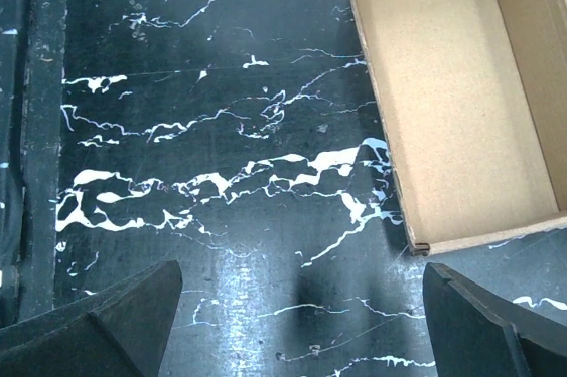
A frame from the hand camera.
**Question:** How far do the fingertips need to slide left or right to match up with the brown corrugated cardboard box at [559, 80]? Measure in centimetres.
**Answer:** Roughly 13.8 cm to the right.

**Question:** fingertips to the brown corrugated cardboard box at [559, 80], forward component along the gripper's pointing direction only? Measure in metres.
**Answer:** Around 0.124 m to go.

